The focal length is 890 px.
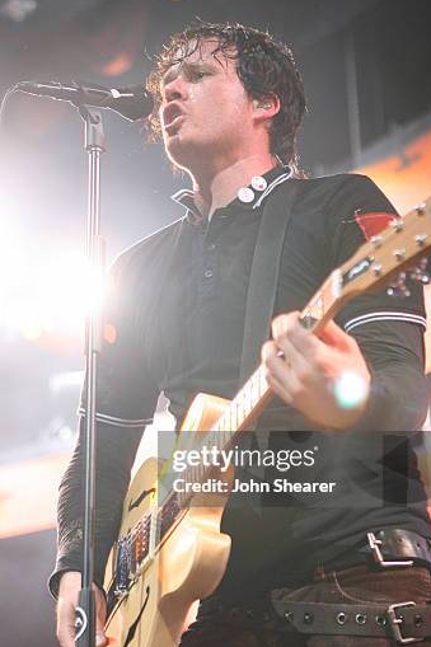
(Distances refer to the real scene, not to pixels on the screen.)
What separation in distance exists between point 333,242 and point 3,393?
8.30 ft

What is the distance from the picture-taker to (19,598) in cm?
366

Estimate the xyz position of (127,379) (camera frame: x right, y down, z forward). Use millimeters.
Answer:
(-201, 128, 2038)

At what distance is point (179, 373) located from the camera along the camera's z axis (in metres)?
1.78

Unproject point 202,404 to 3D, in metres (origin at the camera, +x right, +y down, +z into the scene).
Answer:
(-0.02, 0.14, 1.57)

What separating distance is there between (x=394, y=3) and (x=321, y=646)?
2.59m

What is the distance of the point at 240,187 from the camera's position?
1.96m

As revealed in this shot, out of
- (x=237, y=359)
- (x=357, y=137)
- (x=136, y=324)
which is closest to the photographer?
(x=237, y=359)

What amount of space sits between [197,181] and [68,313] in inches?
68.9

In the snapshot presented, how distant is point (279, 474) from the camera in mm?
1551

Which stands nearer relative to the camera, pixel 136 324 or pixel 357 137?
pixel 136 324

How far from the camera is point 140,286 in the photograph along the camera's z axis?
204 centimetres

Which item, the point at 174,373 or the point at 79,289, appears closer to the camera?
the point at 174,373

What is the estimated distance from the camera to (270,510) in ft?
5.09

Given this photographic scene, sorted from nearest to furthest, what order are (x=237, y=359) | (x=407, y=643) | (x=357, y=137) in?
(x=407, y=643)
(x=237, y=359)
(x=357, y=137)

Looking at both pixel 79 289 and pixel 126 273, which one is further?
pixel 79 289

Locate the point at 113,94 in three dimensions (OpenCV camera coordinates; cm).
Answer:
(-21, -48, 188)

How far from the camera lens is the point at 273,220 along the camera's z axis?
178 cm

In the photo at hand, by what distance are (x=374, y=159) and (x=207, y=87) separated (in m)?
1.28

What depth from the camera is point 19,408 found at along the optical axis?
3.89m

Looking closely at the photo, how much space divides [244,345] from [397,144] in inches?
68.0

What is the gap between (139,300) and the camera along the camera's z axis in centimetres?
202

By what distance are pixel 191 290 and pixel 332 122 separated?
153 cm
